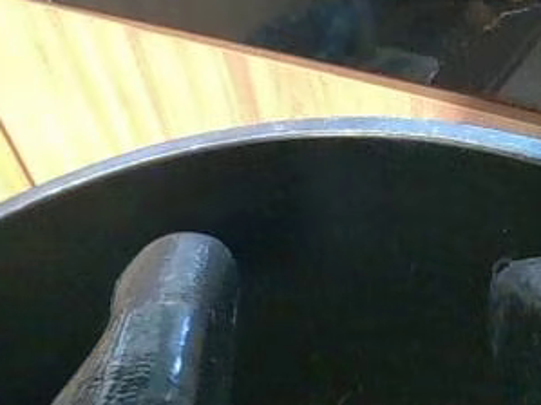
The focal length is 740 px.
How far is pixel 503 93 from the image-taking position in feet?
1.594

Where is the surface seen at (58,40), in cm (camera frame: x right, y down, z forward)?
(-25.8, -19.8, 91.1)

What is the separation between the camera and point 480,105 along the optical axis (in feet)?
1.673

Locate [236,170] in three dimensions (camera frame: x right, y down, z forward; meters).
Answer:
(-0.009, -0.009, 0.205)

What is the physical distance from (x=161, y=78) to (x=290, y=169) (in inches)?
24.87

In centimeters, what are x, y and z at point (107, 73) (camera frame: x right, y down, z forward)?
(-19.2, -15.4, 88.3)

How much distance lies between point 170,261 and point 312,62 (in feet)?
1.822

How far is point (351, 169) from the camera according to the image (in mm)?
201

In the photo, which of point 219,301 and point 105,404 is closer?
point 105,404

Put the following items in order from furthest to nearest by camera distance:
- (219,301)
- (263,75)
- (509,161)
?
(263,75)
(509,161)
(219,301)

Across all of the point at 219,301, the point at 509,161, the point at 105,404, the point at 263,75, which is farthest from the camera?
the point at 263,75

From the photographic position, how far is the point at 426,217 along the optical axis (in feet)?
0.678

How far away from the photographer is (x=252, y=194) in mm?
212

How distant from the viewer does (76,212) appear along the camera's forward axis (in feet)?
0.690

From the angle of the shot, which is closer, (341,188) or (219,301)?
(219,301)

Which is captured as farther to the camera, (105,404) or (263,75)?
(263,75)

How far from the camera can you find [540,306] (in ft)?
0.267

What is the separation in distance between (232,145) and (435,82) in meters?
0.361

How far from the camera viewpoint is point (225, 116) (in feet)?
2.521

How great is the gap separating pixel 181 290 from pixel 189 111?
2.445ft

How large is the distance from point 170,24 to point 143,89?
12.9cm

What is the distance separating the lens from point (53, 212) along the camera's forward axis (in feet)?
0.684

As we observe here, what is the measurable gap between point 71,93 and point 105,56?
0.130m
